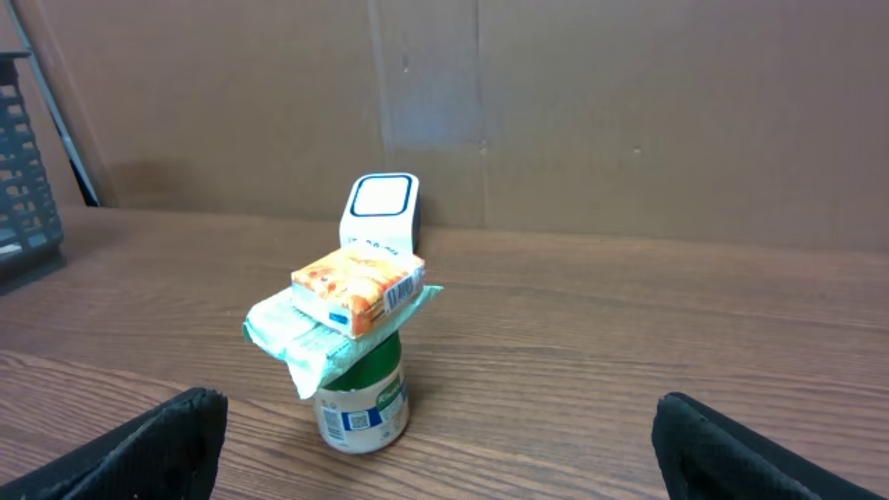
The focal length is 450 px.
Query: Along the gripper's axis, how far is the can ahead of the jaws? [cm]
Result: 15.0
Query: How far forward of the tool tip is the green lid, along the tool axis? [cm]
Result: 16.0
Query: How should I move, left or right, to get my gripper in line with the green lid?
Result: left
